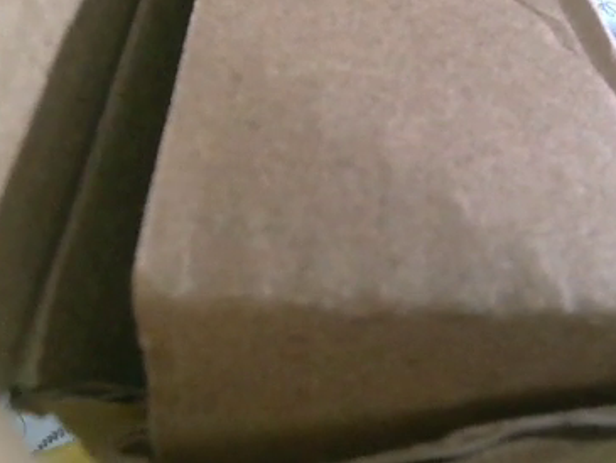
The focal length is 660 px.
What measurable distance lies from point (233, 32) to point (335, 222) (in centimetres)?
2.3

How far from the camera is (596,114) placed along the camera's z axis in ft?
0.188

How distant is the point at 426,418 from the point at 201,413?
0.018m

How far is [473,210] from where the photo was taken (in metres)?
0.052

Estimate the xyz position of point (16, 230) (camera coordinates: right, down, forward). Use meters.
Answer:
(-0.029, 0.000, 0.070)

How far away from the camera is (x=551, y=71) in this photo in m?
0.060

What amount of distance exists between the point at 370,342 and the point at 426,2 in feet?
0.120

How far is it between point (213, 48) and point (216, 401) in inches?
1.22

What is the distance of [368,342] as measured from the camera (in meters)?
0.050

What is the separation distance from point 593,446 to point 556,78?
33 mm

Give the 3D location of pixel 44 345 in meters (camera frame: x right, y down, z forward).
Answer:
(-0.025, 0.011, 0.068)

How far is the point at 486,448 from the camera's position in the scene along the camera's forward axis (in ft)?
0.170

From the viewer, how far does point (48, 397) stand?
0.067 metres

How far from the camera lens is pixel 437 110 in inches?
2.27

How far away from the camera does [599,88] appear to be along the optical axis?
0.059 meters

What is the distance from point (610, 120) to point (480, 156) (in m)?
0.014

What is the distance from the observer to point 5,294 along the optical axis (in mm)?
68

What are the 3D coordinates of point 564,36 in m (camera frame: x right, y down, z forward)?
(0.026, -0.020, 0.063)
